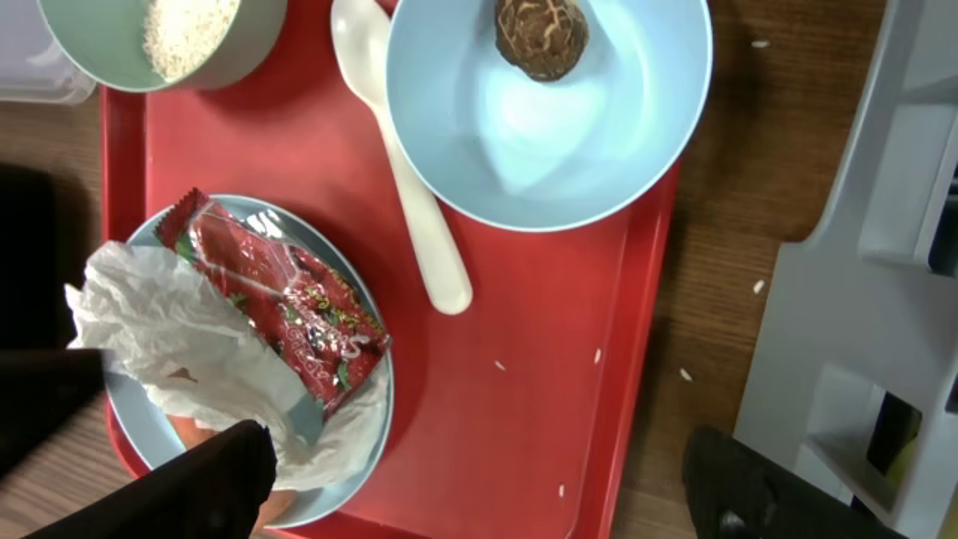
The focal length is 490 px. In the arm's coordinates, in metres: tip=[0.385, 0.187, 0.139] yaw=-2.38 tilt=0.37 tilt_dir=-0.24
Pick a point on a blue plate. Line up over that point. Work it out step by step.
Blue plate: pixel (147, 428)
Going straight down, the gripper lands at: (537, 307)
Error right in the image: about -0.229 m
Error up in the image: about -0.084 m
Image right, in the arm's axes = (cos(yaw), sin(yaw)) = (cos(-2.38), sin(-2.38)) = (-0.724, -0.690)
Image up, in the arm's axes = (-sin(yaw), cos(yaw)) = (0.690, -0.724)
Move = error right * image right + error up * image up = -0.229 * (-0.724, -0.690) + (-0.084) * (0.690, -0.724) = (0.108, 0.219) m
Goal = tip + move = (0.385, 0.187) + (0.108, 0.219) = (0.493, 0.406) m
Length of the move = sqrt(0.108^2 + 0.219^2) = 0.244 m
Lined up before the move (within 0.02 m)? 0.244 >= 0.02, so no
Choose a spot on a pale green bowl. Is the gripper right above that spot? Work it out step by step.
Pale green bowl: pixel (95, 24)
Going straight down, the gripper lands at: (537, 307)
Error right in the image: about -0.219 m
Error up in the image: about 0.137 m
Image right, in the arm's axes = (cos(yaw), sin(yaw)) = (cos(-2.38), sin(-2.38)) = (-0.724, -0.690)
Image up, in the arm's axes = (-sin(yaw), cos(yaw)) = (0.690, -0.724)
Move = error right * image right + error up * image up = -0.219 * (-0.724, -0.690) + 0.137 * (0.690, -0.724) = (0.253, 0.052) m
Goal = tip + move = (0.385, 0.187) + (0.253, 0.052) = (0.638, 0.239) m
Length of the move = sqrt(0.253^2 + 0.052^2) = 0.258 m
Lined up (within 0.02 m)? 0.258 >= 0.02, so no
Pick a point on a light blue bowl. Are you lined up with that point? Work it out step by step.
Light blue bowl: pixel (536, 154)
Going straight down, the gripper lands at: (537, 307)
Error right in the image: about -0.002 m
Error up in the image: about 0.072 m
Image right, in the arm's axes = (cos(yaw), sin(yaw)) = (cos(-2.38), sin(-2.38)) = (-0.724, -0.690)
Image up, in the arm's axes = (-sin(yaw), cos(yaw)) = (0.690, -0.724)
Move = error right * image right + error up * image up = -0.002 * (-0.724, -0.690) + 0.072 * (0.690, -0.724) = (0.051, -0.051) m
Goal = tip + move = (0.385, 0.187) + (0.051, -0.051) = (0.436, 0.136) m
Length of the move = sqrt(0.051^2 + (-0.051)^2) = 0.072 m
Lined up (within 0.02 m)? 0.072 >= 0.02, so no
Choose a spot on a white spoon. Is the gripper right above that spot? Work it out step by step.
White spoon: pixel (361, 21)
Going straight down, the gripper lands at: (537, 307)
Error right in the image: about -0.083 m
Error up in the image: about 0.133 m
Image right, in the arm's axes = (cos(yaw), sin(yaw)) = (cos(-2.38), sin(-2.38)) = (-0.724, -0.690)
Image up, in the arm's axes = (-sin(yaw), cos(yaw)) = (0.690, -0.724)
Move = error right * image right + error up * image up = -0.083 * (-0.724, -0.690) + 0.133 * (0.690, -0.724) = (0.152, -0.039) m
Goal = tip + move = (0.385, 0.187) + (0.152, -0.039) = (0.537, 0.148) m
Length of the move = sqrt(0.152^2 + (-0.039)^2) = 0.157 m
Lined up (within 0.02 m)? 0.157 >= 0.02, so no
